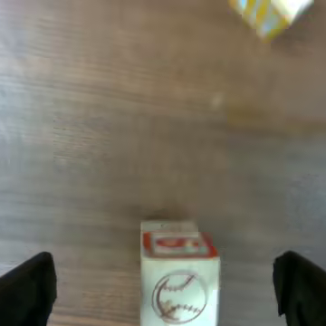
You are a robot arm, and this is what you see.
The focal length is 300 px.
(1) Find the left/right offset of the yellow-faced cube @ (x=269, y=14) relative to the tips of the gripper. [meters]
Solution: right 0.048
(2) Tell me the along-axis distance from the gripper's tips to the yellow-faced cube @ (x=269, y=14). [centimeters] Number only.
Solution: 8.6
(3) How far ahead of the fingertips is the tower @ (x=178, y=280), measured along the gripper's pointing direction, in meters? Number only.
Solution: 0.006
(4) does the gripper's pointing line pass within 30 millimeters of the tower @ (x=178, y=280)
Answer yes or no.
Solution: yes
